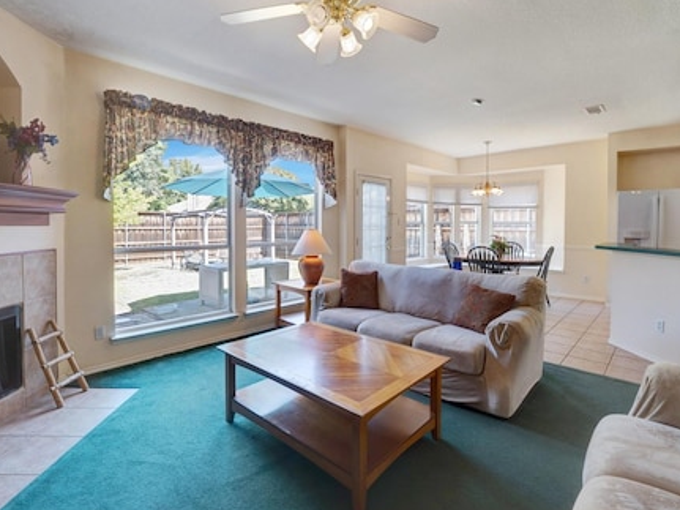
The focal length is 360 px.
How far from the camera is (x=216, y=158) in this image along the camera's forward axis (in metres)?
3.70

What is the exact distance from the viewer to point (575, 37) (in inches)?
97.2

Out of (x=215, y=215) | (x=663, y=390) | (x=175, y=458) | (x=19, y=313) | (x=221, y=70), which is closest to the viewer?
(x=663, y=390)

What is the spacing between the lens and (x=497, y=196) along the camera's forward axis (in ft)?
23.1

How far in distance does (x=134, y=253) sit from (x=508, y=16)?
349 centimetres

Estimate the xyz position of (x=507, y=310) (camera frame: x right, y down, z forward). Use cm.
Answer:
(126, 40, 276)

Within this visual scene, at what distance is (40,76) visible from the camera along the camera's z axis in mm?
2478

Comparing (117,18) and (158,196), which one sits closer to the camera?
(117,18)

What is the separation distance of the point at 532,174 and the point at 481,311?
4990 millimetres

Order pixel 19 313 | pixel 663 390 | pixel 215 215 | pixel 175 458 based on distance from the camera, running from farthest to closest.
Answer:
pixel 215 215, pixel 19 313, pixel 175 458, pixel 663 390

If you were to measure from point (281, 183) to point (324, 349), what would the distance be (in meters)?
2.56

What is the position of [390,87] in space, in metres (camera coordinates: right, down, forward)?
(0.50, -1.67, 3.45)

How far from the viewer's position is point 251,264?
4168mm

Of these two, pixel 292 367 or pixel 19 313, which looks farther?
pixel 19 313

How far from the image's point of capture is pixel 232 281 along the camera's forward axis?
12.8ft

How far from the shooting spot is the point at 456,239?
7.55 m

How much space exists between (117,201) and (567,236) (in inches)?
254

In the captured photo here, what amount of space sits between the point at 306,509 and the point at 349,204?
3772 millimetres

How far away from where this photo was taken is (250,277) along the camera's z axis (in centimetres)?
418

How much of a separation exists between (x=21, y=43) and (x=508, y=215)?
721cm

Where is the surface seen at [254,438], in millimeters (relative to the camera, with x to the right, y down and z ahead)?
(-506, 1068, 2186)

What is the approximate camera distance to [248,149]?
378cm
